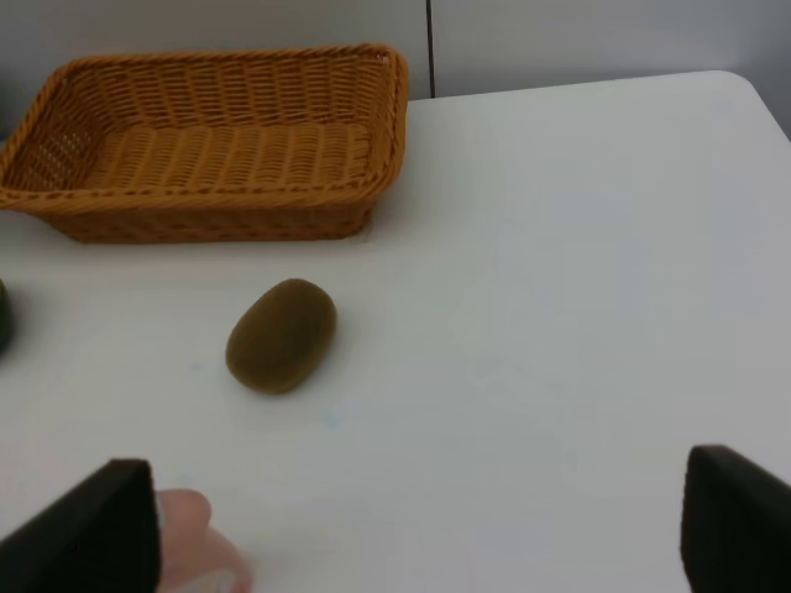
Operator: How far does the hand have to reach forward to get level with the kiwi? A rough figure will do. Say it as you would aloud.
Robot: Twelve inches.
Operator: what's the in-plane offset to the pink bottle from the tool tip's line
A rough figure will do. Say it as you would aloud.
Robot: Three inches left, seven inches down.
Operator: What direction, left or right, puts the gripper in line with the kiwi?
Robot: Left.
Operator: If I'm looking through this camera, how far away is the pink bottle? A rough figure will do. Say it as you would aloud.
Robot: Fourteen inches.
